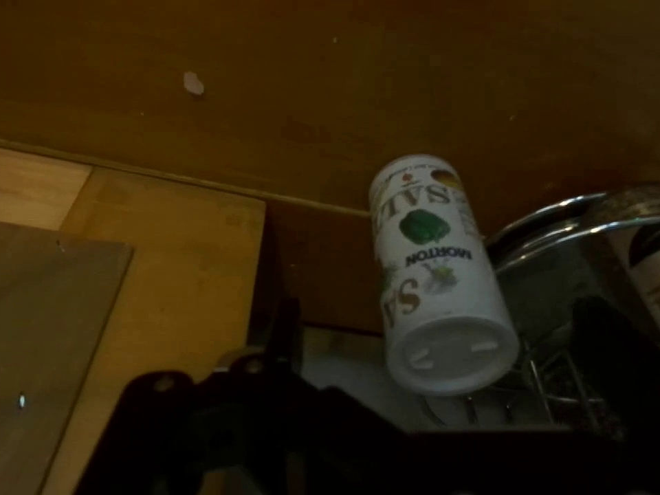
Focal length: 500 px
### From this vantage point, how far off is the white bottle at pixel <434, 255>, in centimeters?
16.0 centimeters

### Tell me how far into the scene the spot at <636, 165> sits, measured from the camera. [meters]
0.209 meters

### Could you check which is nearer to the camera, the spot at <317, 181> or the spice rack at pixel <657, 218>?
the spice rack at pixel <657, 218>

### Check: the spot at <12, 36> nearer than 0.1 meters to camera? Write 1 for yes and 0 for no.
0

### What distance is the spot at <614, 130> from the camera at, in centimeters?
19.8 centimeters

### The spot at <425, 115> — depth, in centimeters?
19.5 centimeters

